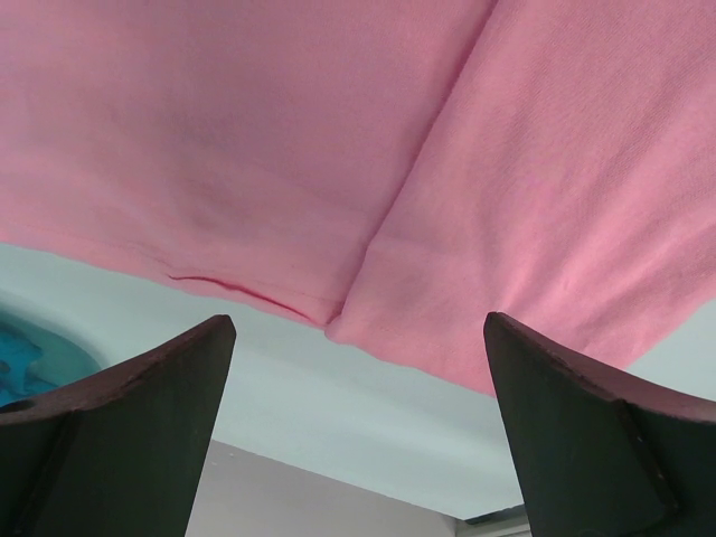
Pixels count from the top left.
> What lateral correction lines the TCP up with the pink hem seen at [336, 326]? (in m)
Left by 0.011 m
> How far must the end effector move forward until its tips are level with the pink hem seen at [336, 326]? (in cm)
Roughly 3.6 cm
